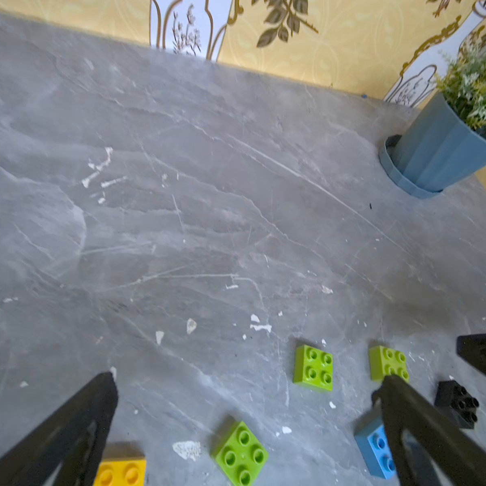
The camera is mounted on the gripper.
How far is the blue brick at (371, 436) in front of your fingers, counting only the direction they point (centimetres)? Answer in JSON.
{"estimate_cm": 8.0}
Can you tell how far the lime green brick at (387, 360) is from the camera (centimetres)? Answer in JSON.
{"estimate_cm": 29.0}
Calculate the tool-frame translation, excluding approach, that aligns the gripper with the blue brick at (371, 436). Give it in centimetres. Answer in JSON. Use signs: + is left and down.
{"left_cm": -11.8, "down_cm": 17.5}
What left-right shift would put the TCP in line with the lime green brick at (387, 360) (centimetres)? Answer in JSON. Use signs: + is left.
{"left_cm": -15.6}
